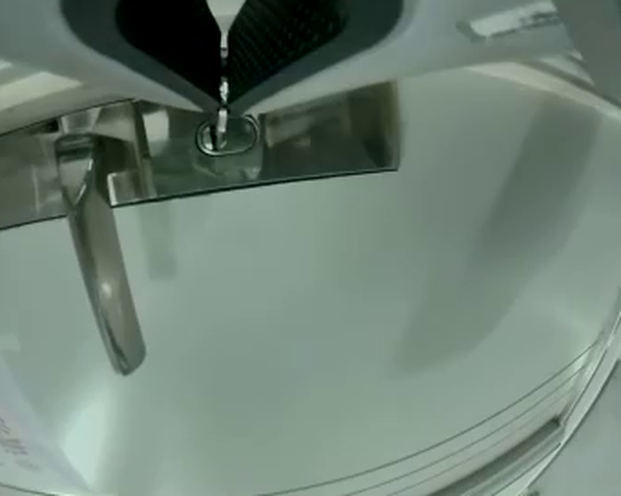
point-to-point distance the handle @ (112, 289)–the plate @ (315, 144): 15.3 cm
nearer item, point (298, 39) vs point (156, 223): Point (298, 39)
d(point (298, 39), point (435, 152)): 19.1 cm
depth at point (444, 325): 30.3 cm
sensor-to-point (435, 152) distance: 22.7 cm
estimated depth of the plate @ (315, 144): 18.3 cm
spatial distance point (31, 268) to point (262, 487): 40.4 cm
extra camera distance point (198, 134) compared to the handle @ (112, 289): 4.1 cm
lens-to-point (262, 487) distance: 31.5 cm
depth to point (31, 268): 13.7 cm
